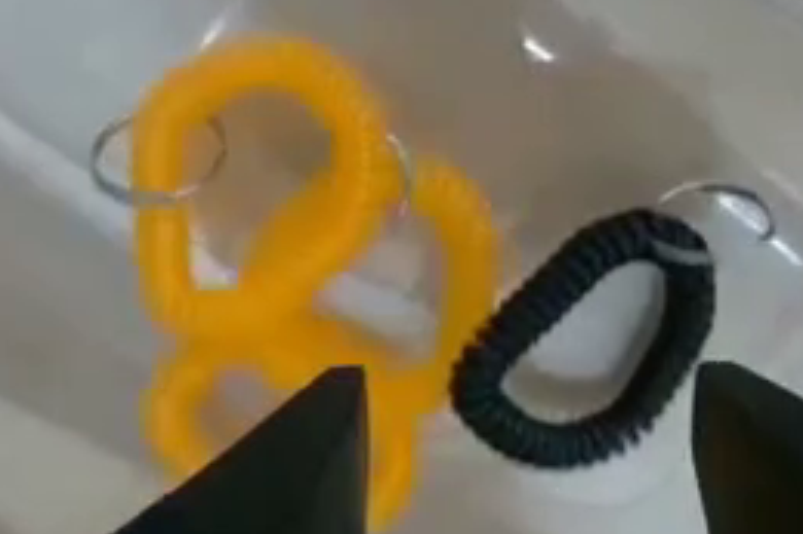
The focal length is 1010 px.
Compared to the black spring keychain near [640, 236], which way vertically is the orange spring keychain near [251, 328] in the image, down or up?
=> down
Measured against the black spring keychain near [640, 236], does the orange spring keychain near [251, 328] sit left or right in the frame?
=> left
